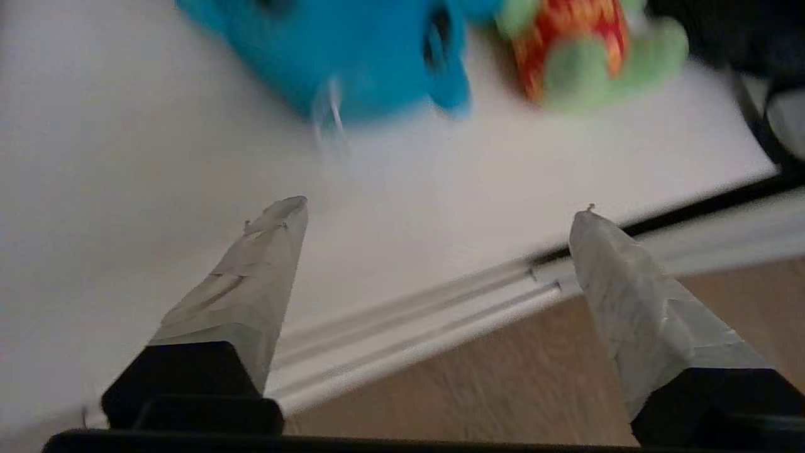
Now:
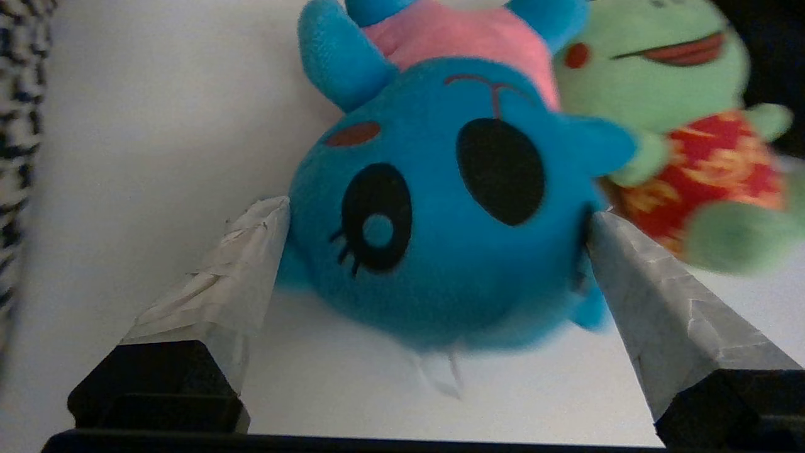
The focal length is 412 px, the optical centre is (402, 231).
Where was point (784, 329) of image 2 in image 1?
[608, 174]
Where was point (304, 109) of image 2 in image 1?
out of view
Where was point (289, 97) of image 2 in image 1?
out of view
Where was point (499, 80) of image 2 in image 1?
out of view
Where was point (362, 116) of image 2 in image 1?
out of view
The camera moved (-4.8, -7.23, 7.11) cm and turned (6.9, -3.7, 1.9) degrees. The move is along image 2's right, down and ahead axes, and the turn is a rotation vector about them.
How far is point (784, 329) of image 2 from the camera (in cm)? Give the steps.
In image 1: (608, 174)
Lens distortion: small
Corrected for the turn = (608, 174) rotated by (-6.9, 3.7, -1.9) degrees = (639, 215)
Disparity in x = 639 - 784 = -145 px
Pixels from centre = 639 - 402 = 237 px
Depth = (focal length * move right - pixels from centre * move ahead) / disparity = (412 * (-4.8) - 237 * 7.11) / (-145) = (-1977.6 - 1685.07) / (-145) = -3662.67 / (-145) = 25.3 cm
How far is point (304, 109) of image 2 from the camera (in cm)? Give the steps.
In image 1: out of view, so can't triangulate
Depth by eye: about 21.4 cm
